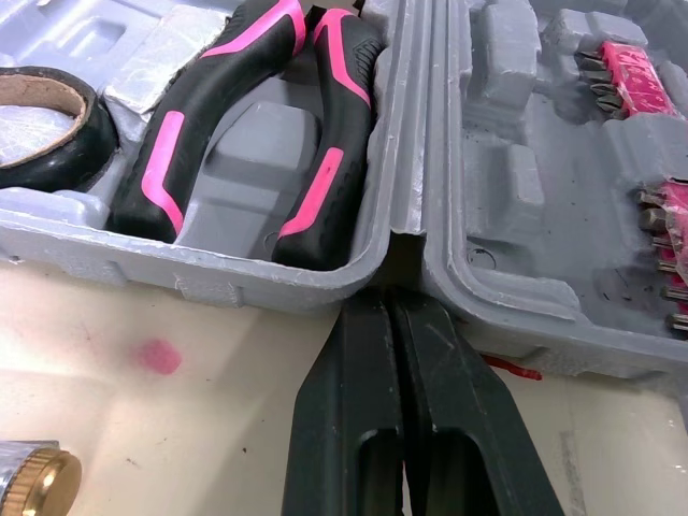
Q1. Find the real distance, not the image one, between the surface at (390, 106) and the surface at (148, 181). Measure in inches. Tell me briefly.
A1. About 2.5 inches apart.

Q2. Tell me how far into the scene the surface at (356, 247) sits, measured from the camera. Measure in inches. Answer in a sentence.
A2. The surface at (356, 247) sits about 3.5 inches away.

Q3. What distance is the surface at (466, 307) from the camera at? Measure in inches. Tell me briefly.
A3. About 3.2 inches.

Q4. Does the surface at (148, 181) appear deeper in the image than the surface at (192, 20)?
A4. no

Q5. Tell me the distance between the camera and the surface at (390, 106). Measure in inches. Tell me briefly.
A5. Depth: 4.5 inches.

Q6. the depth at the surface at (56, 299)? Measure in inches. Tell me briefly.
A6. 4.1 inches from the camera.

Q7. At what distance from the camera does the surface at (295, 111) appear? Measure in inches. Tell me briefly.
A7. Roughly 5.1 inches.

